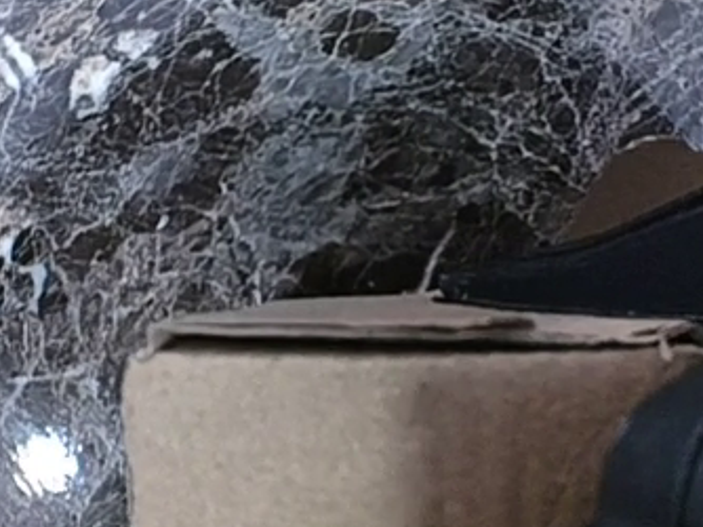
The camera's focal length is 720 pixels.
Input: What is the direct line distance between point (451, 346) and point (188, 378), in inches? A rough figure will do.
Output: 1 inch
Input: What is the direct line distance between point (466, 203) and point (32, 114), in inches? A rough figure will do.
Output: 4 inches
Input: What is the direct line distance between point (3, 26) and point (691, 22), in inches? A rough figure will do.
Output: 8 inches
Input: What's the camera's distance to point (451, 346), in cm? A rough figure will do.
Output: 7 centimetres
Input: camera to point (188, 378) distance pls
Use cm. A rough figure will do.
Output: 7 centimetres
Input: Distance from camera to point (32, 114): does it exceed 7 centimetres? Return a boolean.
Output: True
